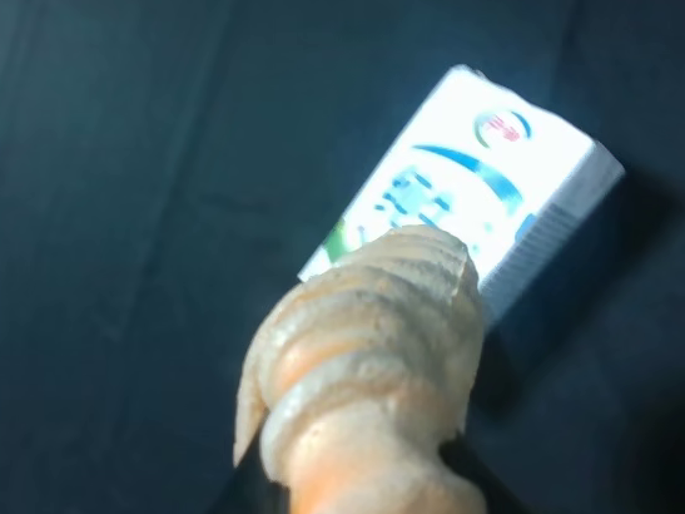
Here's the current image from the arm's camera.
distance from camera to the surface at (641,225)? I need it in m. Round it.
0.28 m
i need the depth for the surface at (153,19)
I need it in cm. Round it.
46 cm
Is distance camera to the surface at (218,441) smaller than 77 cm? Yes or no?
Yes
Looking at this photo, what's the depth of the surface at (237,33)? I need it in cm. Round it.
42 cm
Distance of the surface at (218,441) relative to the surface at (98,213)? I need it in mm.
167 mm
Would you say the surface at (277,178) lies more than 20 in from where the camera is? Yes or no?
No
